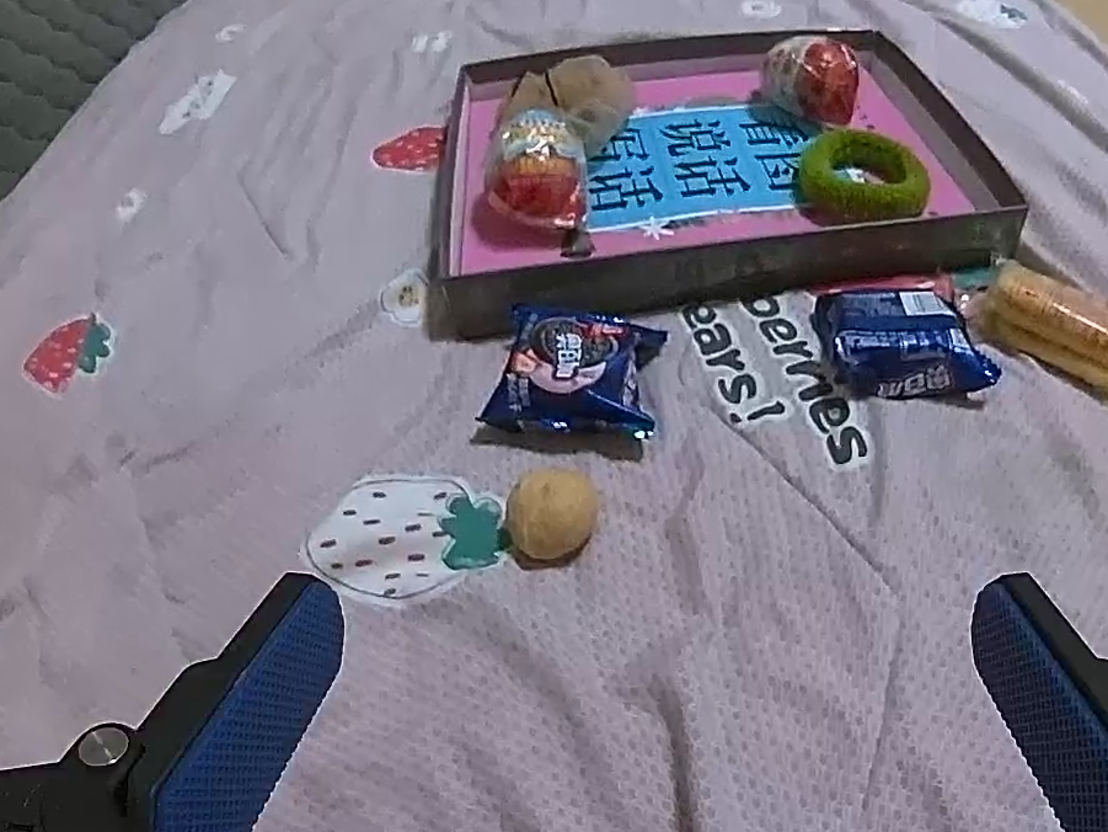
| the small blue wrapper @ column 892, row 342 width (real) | 6.4 cm |
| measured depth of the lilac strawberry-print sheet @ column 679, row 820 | 19.3 cm |
